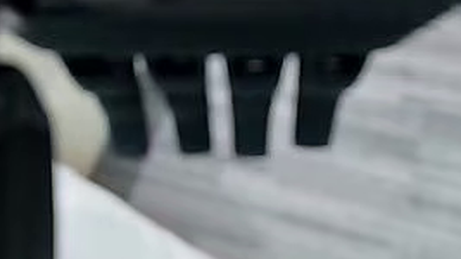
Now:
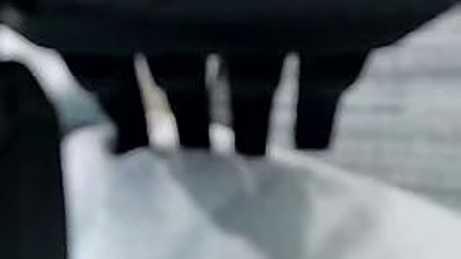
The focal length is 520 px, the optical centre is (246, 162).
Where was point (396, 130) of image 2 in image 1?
[221, 192]
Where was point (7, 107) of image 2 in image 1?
on the gripper
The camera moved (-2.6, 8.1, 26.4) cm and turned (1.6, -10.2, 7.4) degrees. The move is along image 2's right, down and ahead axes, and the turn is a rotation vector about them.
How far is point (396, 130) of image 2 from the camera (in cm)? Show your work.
Match in image 1: (221, 192)
Lens distortion: small
Corrected for the turn = (221, 192) rotated by (-1.6, 10.2, -7.4) degrees = (319, 204)
Disparity in x = 319 - 396 = -77 px
Pixels from centre = 319 - 246 = 73 px
Depth = (focal length * move right - pixels from centre * move ahead) / disparity = (520 * (-2.6) - 73 * 26.4) / (-77) = (-1352 - 1927.2) / (-77) = -3279.2 / (-77) = 42.6 cm
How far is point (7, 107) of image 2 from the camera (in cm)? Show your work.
Match in image 1: it moves with the camera, so can't triangulate
Estimated depth ≈ 6.9 cm
